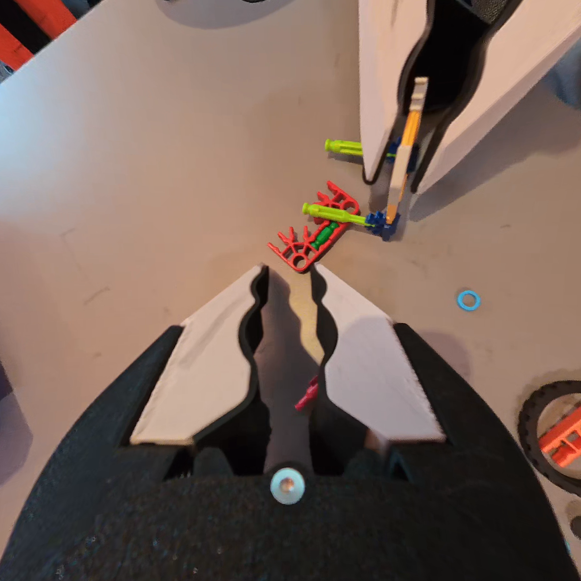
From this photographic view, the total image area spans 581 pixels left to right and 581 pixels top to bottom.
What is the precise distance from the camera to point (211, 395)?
7.1cm

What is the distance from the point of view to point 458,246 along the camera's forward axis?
14.5 centimetres

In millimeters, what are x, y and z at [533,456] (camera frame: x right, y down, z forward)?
(100, 69, 118)

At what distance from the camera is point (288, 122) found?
0.175 metres

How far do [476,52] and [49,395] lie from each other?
0.254 m

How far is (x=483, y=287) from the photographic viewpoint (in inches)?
5.48

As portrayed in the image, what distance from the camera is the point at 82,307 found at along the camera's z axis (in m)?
0.177

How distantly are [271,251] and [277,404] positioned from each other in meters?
0.080

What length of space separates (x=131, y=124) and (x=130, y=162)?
2.7cm

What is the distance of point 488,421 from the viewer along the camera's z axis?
0.064 metres

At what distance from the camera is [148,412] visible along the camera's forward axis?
0.067 metres

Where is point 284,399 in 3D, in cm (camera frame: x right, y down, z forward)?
(-0.3, 5.5, 14.6)

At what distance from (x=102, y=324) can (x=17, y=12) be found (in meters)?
1.365

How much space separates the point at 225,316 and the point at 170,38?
8.40 inches

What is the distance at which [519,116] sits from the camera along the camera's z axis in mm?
151

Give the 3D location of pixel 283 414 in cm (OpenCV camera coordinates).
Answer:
(-0.4, 6.2, 14.5)

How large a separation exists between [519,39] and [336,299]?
0.095m

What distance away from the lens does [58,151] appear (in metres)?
0.202
